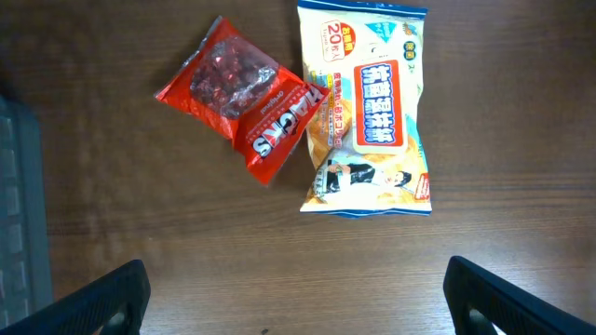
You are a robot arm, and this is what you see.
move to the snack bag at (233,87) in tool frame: 6 cm to the left, then 1 cm up, then 23 cm forward
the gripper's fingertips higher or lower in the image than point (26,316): higher
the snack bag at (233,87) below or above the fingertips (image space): above
